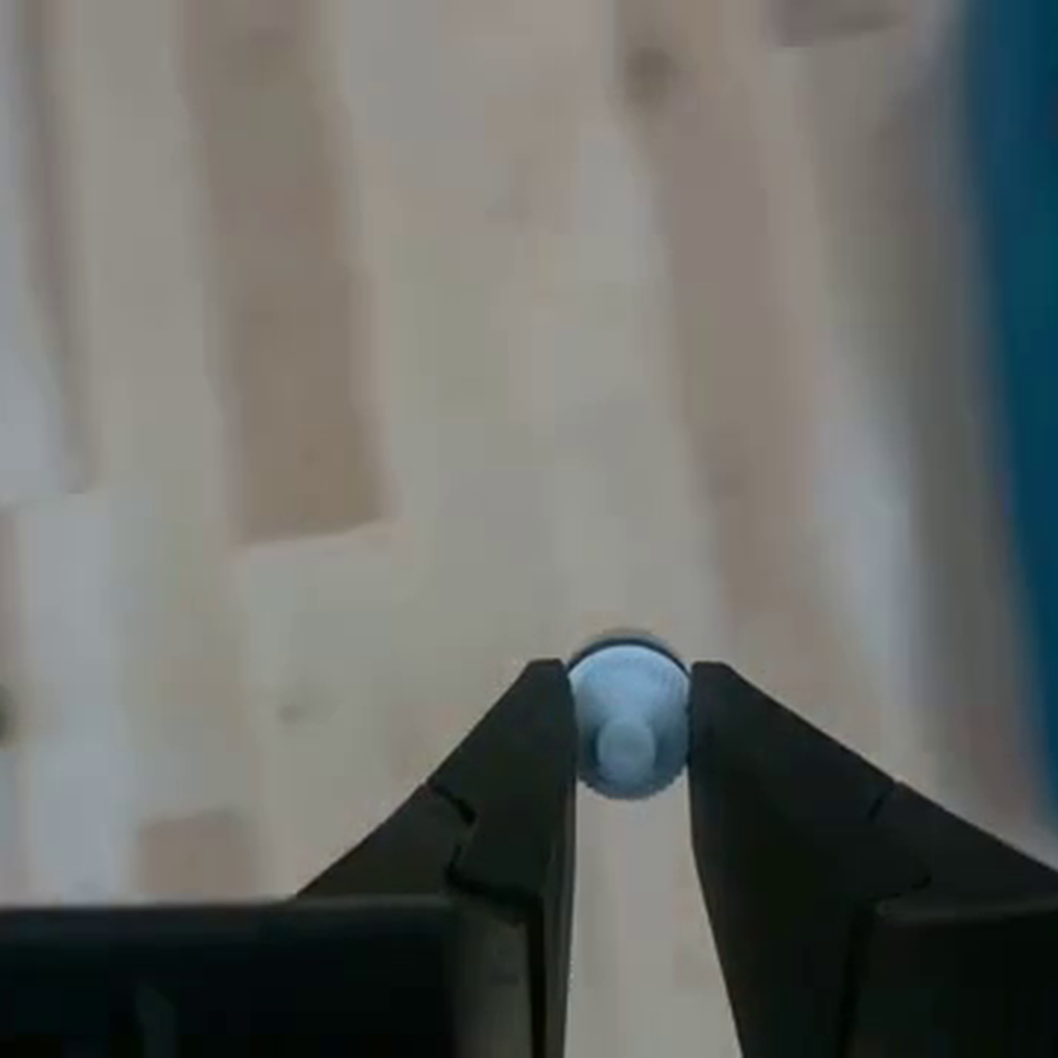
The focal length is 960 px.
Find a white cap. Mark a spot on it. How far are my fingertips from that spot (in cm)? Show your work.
Where the fingertips would meet: at (627, 698), depth ≈ 10.9 cm
White cap: at (627, 674), depth ≈ 10.6 cm
Ahead = object depth − fingertip depth = 10.6 − 10.9 = -0.3 cm
Right of the fingertips ≈ 0.0 cm
Down from the fingertips ≈ -0.3 cm
Total distance = √(ahead² + right² + down²) = √((-0.3)² + 0.0² + (-0.3)²) = 0.4 cm
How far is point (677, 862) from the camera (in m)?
0.253
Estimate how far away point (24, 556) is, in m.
0.292
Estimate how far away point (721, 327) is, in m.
0.267
